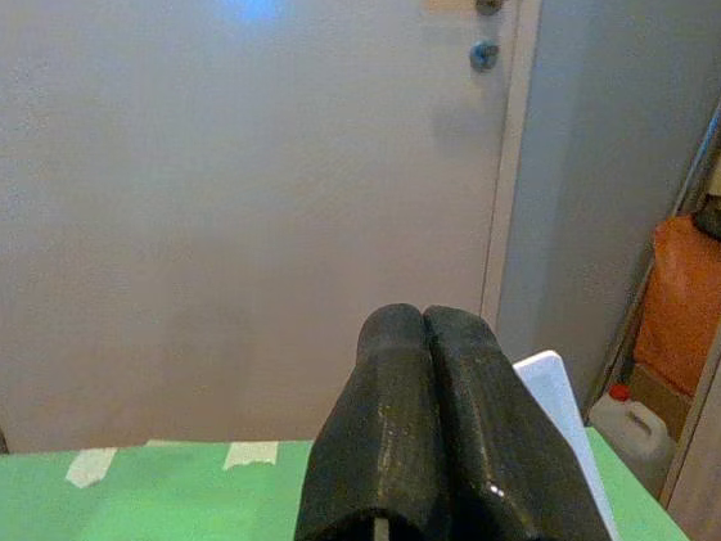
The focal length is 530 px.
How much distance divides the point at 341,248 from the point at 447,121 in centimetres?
26.9

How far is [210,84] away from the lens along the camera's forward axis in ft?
2.436

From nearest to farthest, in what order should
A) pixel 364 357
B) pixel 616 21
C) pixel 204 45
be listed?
pixel 364 357 → pixel 204 45 → pixel 616 21

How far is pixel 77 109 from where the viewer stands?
0.720 meters

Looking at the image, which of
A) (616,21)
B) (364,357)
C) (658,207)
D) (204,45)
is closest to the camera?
(364,357)

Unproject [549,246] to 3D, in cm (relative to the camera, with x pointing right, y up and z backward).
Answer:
(35.7, 4.5, -97.8)

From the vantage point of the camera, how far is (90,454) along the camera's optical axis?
1.579ft

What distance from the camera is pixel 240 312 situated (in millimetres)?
877

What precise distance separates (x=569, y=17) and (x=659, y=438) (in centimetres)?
75.2

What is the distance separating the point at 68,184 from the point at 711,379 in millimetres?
992

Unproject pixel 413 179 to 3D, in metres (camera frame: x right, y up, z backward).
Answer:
(0.087, 0.149, -0.865)

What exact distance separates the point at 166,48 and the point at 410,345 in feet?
2.474

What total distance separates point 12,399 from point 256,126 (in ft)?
1.912

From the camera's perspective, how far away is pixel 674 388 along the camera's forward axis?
95.5cm

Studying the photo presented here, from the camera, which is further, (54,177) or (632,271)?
(632,271)

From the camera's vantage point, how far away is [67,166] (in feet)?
2.439

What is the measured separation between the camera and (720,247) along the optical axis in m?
0.859

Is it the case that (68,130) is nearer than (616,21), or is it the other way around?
(68,130)

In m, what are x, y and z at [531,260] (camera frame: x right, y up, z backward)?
(0.324, 0.018, -0.980)

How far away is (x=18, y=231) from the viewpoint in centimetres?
76.3

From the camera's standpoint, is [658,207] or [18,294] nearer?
[18,294]

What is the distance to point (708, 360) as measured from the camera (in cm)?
78.0

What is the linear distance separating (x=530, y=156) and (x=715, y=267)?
0.364 metres
